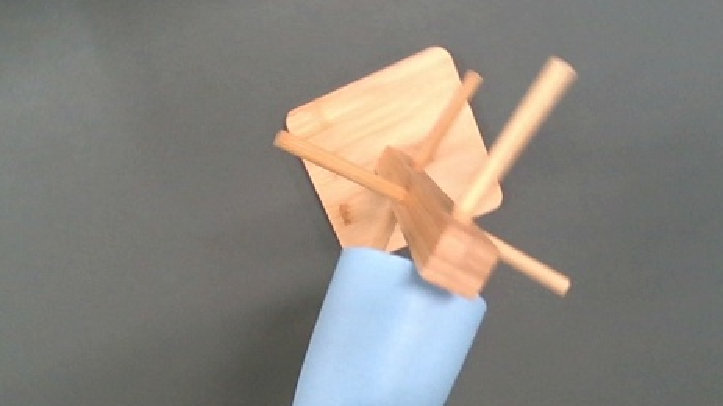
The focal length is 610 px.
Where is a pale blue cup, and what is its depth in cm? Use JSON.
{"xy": [394, 336], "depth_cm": 26.6}
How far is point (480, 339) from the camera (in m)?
0.62
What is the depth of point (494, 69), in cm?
55.8
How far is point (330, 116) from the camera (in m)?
0.56
